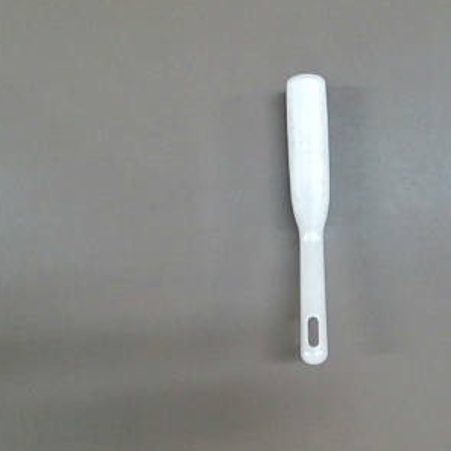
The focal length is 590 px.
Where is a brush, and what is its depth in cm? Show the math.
Position in the image: (309, 213)
Edge pixels: (307, 75), (307, 363)
Apparent span = 363 - 75 = 288 px
Actual span ≈ 27.2 cm
Depth = focal length · actual span / apparent span = 590 · 27.2 / 288 = 55.7 cm
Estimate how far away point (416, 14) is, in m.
0.60
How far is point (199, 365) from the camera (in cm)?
62.5
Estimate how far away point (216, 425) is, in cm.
62.8
